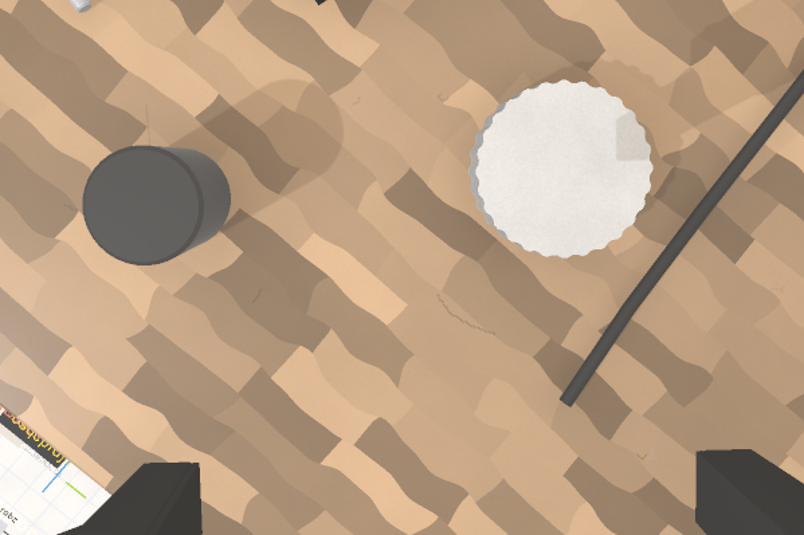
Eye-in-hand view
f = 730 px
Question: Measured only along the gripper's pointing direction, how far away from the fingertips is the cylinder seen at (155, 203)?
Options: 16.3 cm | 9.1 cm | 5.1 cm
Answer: 9.1 cm

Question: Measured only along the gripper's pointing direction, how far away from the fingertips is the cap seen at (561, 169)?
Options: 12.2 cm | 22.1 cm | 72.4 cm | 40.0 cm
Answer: 12.2 cm

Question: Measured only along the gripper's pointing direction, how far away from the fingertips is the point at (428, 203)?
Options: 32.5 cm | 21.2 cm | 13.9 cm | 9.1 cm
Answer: 13.9 cm

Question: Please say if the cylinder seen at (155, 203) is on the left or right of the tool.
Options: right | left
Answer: left

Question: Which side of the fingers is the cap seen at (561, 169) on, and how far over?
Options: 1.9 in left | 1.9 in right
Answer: 1.9 in right

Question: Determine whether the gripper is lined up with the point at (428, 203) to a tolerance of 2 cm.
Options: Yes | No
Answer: No

